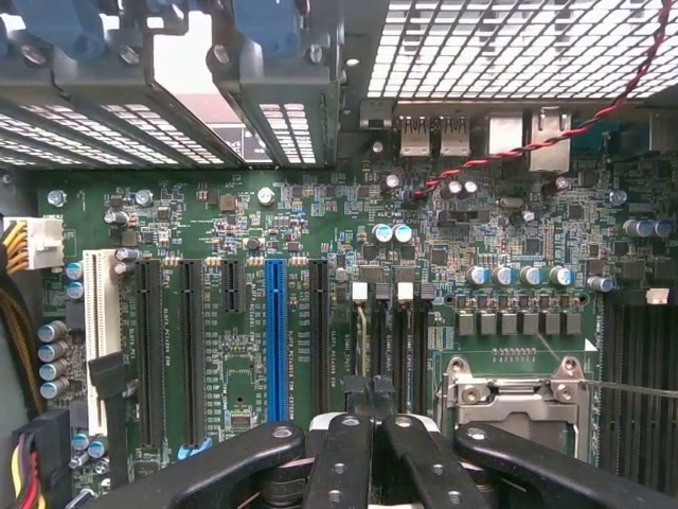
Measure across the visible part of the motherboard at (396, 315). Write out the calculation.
Actual size ≈ 27.4 cm
Edge pixels: (46, 333), (602, 305)
Size in pixels = √((602 − 46)² + (333 − 305)²) = 557 px
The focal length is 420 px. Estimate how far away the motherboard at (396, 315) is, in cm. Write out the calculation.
Distance = focal length × actual size / size in pixels = 420 × 27.4 / 557 = 20.7 cm
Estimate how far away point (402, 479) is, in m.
0.089
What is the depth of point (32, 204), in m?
0.203
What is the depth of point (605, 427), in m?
0.210
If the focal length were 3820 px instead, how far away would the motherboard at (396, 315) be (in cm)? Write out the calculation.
Distance = focal length × actual size / size in pixels = 3820 × 27.4 / 557 = 187.9 cm
